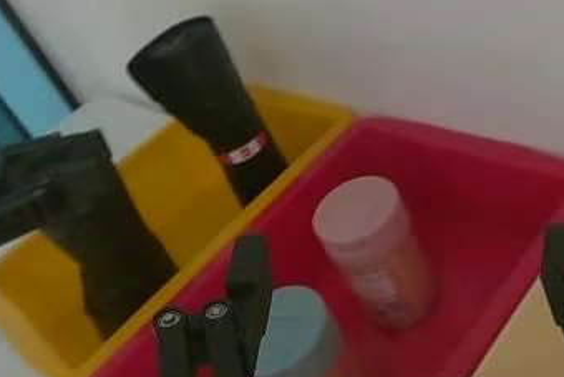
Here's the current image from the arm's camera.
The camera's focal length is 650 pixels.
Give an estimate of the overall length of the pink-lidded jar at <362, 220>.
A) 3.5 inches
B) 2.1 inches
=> A
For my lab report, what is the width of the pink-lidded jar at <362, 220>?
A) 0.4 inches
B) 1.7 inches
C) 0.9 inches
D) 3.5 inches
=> B
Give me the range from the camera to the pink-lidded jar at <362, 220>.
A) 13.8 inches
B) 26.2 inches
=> A
